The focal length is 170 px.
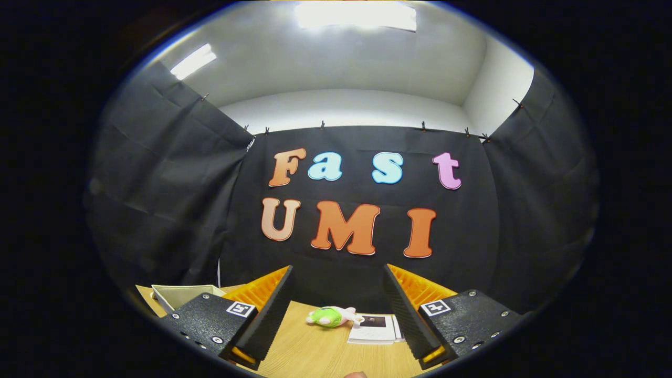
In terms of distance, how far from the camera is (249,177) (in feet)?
3.996

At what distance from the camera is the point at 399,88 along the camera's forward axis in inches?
71.61

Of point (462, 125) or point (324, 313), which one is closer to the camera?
point (324, 313)

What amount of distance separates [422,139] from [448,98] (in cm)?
157.6

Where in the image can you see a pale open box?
(181, 295)

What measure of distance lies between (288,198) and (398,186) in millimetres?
705

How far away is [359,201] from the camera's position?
1.002 meters

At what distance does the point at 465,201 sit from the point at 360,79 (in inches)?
82.54

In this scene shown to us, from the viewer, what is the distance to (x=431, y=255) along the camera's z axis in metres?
0.797

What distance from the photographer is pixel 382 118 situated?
1677mm

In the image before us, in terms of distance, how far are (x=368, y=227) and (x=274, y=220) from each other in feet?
1.939

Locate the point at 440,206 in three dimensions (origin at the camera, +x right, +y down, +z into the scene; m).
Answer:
(0.597, 0.070, 0.906)

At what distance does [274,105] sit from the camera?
2046 mm

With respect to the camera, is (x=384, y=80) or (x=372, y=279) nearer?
(x=372, y=279)

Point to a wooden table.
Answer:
[315,352]

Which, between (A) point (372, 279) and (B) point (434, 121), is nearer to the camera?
(A) point (372, 279)

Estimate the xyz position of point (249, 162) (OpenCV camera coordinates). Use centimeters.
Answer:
(-76.8, -32.3, 128.5)

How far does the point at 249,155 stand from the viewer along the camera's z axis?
132.8cm

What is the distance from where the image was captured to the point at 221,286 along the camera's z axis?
872 mm
